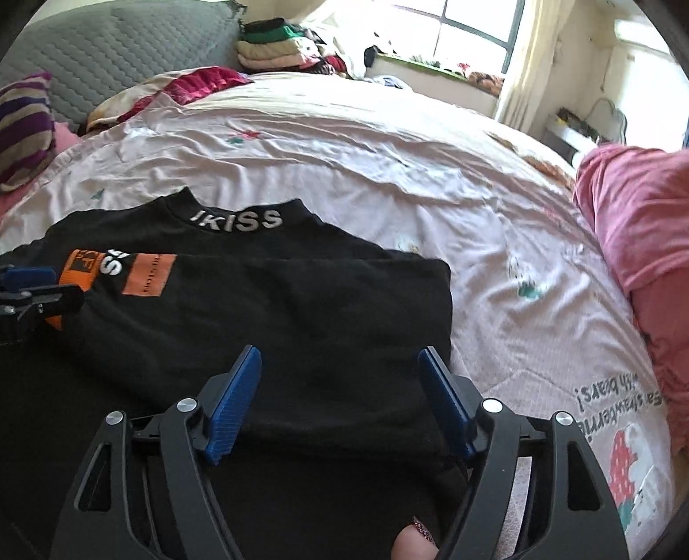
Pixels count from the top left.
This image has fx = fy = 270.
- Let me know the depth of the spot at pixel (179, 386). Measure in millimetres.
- 124 mm
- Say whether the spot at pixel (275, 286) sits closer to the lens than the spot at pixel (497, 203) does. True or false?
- True
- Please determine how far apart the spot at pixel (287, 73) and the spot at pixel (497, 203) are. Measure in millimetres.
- 1481 mm
